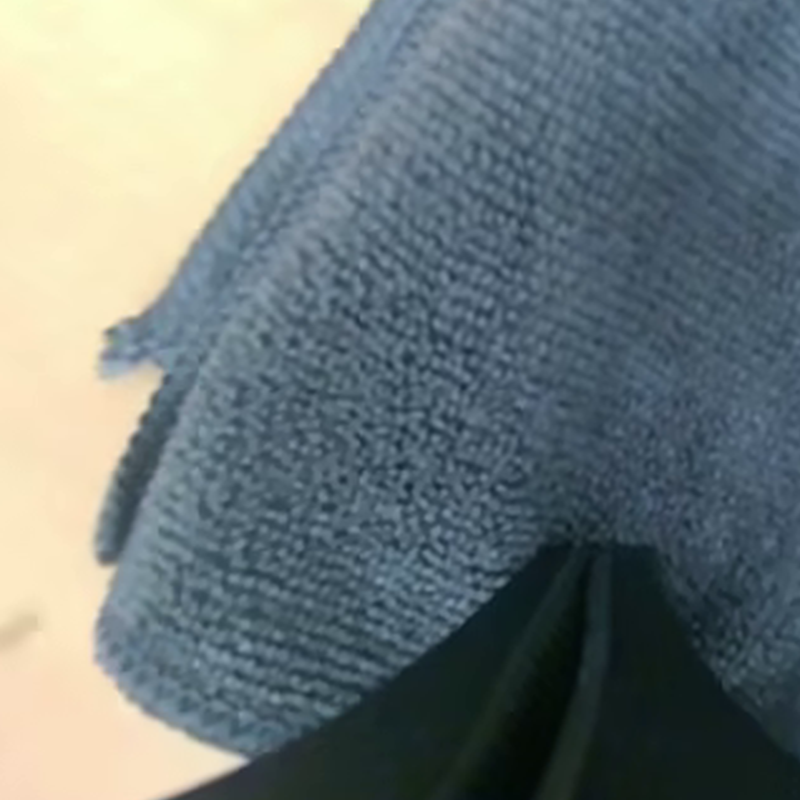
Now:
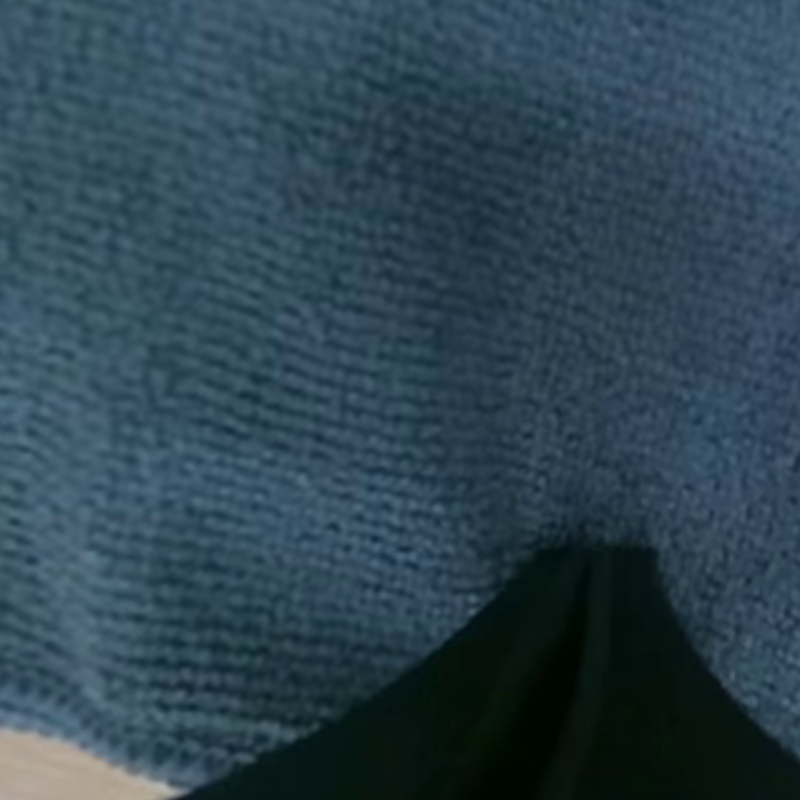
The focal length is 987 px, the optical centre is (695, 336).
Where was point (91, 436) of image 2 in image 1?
hidden
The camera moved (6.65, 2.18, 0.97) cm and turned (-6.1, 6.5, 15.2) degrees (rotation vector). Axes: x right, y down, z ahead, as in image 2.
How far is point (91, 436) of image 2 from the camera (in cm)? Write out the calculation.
Match in image 1: hidden, so can't triangulate
Estimated depth ≈ 11.1 cm
